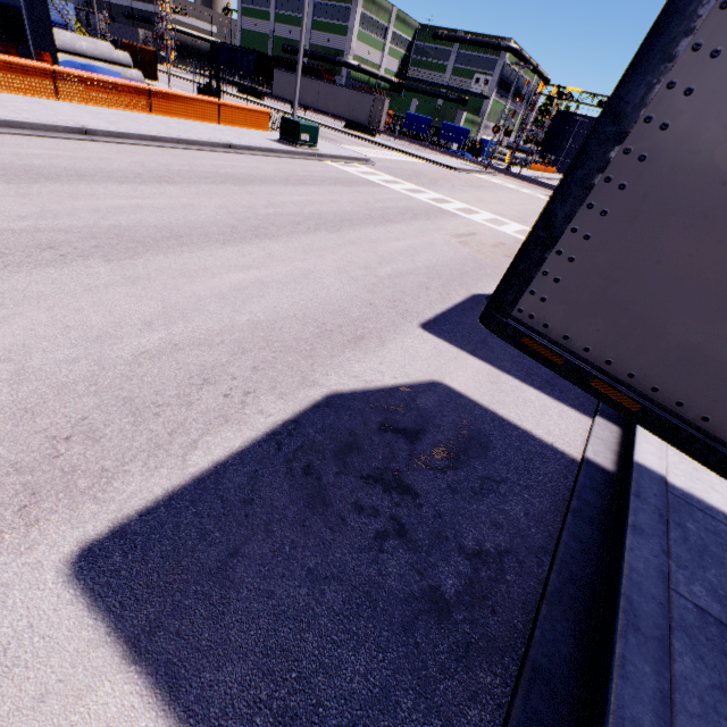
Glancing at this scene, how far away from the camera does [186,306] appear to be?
4902 mm

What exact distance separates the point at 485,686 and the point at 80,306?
540cm

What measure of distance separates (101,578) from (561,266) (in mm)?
3251

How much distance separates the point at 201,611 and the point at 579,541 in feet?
10.1

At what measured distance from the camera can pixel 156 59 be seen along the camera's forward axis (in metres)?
26.4

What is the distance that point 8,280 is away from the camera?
4457 millimetres

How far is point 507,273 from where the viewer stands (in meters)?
2.12

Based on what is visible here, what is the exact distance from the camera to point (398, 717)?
205 centimetres

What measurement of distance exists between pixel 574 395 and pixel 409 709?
15.1ft

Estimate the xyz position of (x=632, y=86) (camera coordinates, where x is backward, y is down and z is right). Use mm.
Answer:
(-1523, -1159, 1126)

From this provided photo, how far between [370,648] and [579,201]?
9.21ft

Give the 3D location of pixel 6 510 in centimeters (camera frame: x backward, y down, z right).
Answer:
(-243, 98, -239)

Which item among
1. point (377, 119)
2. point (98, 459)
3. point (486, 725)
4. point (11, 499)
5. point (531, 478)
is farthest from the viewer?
point (377, 119)

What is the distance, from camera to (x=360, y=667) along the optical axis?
7.20 feet

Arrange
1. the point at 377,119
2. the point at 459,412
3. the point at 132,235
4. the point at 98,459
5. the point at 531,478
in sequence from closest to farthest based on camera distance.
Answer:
the point at 98,459
the point at 531,478
the point at 459,412
the point at 132,235
the point at 377,119

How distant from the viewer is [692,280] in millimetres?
1614

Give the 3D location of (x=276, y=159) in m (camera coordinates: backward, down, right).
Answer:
(-15.45, -8.66, -3.69)

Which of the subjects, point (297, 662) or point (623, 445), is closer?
point (297, 662)

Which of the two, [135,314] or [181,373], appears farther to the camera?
[135,314]

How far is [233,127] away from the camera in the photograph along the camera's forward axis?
60.3ft

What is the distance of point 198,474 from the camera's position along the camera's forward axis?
2967mm

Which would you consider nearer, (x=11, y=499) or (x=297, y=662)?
(x=297, y=662)

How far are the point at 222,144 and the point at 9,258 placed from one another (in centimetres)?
1179
